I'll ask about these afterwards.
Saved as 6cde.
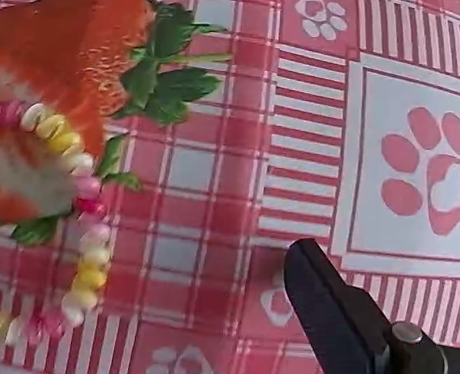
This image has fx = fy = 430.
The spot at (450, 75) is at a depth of 5.8 inches.
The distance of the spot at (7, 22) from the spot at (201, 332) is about 4.6 inches.
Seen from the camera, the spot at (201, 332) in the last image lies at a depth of 4.8 inches.
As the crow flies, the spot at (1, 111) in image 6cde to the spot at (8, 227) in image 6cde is 1.4 inches.
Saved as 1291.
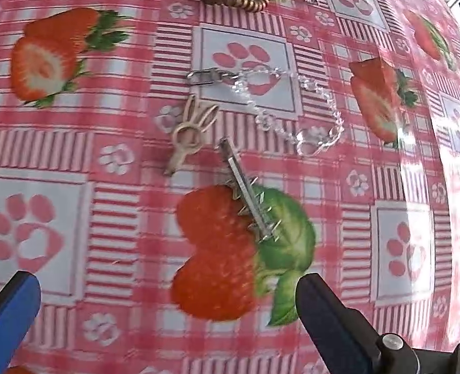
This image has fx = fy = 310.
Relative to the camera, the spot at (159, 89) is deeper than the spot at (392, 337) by 4.2 inches.
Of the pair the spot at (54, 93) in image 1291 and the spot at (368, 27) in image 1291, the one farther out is the spot at (368, 27) in image 1291.
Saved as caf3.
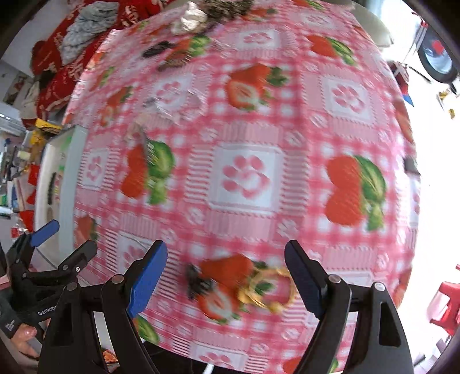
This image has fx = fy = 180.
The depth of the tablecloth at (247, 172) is 7.0 inches.
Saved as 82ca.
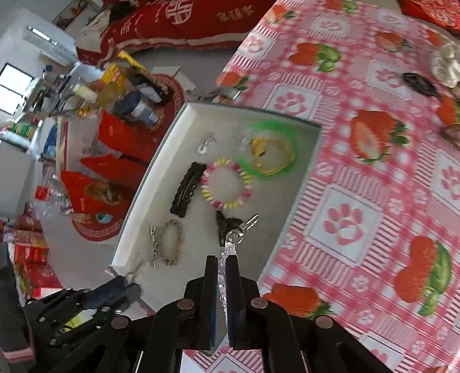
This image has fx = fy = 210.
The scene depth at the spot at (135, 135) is 22.3 inches.
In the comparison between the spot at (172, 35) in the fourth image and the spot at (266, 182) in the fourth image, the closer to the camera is the spot at (266, 182) in the fourth image.
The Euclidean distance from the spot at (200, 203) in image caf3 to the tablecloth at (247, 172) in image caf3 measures 2.3 inches.
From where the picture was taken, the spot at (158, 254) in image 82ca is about 10.9 inches away.
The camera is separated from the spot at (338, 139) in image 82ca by 9.2 inches.
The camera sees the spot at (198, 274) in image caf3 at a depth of 6.8 inches.
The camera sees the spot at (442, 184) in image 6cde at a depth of 5.6 inches.
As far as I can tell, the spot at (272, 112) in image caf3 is 7.1 inches from the camera.
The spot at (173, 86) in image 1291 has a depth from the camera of 7.3 inches.
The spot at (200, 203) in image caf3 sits 7.3 inches from the camera.
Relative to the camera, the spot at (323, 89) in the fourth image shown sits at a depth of 10.3 inches.
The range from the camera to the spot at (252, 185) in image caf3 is 6.9 inches.
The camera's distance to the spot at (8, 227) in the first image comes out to 4.5 inches.
